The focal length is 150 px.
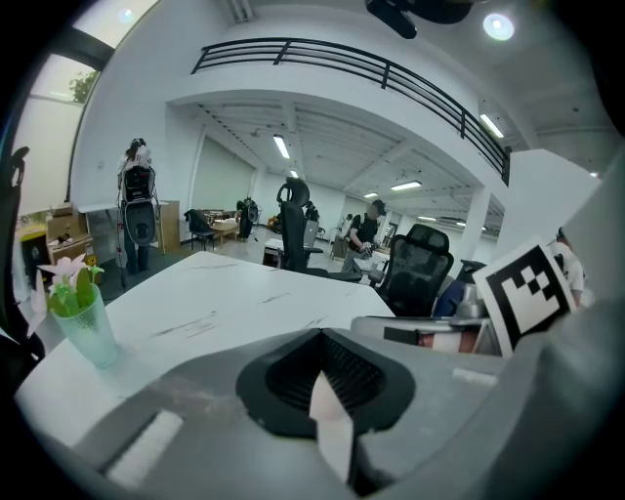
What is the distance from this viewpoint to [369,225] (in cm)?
201.4

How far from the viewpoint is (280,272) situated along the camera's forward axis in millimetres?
528

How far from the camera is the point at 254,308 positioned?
317 millimetres

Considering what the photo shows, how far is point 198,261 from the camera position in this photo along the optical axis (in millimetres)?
421

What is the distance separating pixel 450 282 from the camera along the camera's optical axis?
99.4cm

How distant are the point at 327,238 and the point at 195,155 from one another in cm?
445.6

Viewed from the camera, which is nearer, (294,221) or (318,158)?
(294,221)

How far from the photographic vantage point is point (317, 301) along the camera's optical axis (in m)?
0.417

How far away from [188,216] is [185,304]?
126.20 inches

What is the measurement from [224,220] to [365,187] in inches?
181.31

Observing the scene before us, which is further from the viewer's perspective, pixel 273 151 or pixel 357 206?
pixel 357 206

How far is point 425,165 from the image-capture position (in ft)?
7.156

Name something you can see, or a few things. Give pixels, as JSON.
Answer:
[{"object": "thin white strip", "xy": [331, 426]}]

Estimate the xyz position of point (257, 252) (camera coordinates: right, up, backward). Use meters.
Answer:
(-1.348, 0.014, -3.274)

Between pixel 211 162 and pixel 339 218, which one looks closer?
pixel 211 162

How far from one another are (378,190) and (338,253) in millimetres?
2517

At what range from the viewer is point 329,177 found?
4.693 m

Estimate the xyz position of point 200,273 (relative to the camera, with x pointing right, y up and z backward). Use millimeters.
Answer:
(-335, -61, -365)
